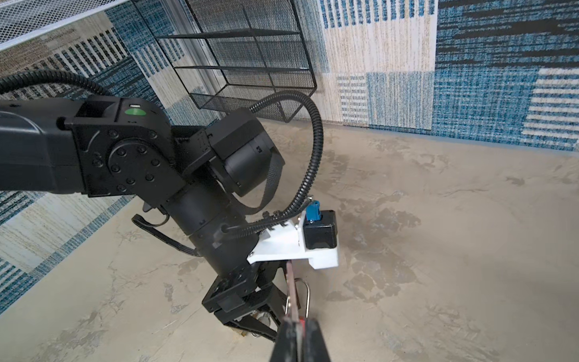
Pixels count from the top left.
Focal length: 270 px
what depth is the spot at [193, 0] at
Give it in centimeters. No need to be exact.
It's 67 cm away.
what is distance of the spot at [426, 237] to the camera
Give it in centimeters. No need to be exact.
Maybe 37 cm.
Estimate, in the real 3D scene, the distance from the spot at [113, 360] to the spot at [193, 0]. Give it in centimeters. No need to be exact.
Best guess: 71 cm.
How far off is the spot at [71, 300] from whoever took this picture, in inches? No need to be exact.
It's about 20 in away.
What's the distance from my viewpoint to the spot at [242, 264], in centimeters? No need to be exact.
Roughly 28 cm.
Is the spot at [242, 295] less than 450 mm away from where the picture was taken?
Yep
